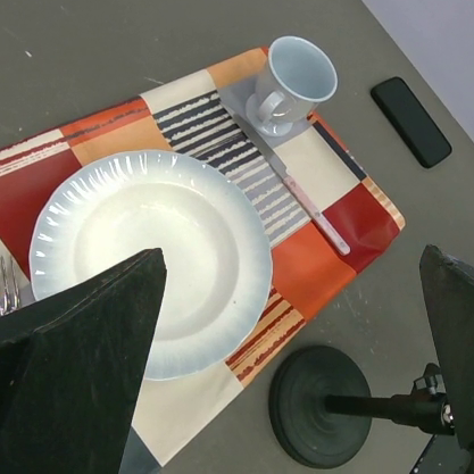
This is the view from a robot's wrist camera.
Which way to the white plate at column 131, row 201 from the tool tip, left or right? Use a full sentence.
Horizontally, the white plate at column 131, row 201 is offset from the gripper to the left.
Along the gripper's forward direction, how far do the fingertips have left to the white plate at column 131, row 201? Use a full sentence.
Measured along the approach axis, the fingertips are short of the white plate at column 131, row 201 by 19 cm.
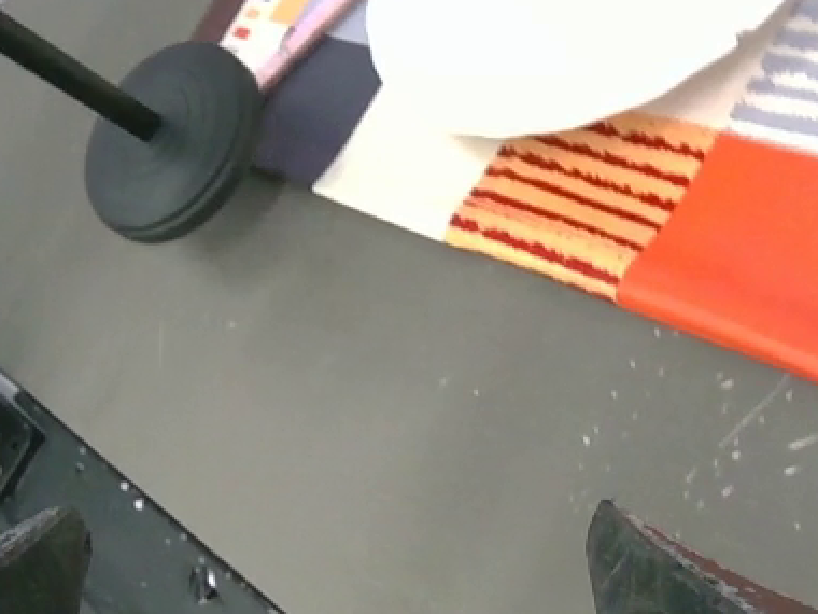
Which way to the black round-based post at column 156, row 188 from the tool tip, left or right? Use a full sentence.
Horizontally, the black round-based post at column 156, row 188 is offset from the gripper to the left.
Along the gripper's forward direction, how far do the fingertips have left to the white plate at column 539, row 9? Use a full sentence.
Measured along the approach axis, the fingertips are short of the white plate at column 539, row 9 by 32 cm.
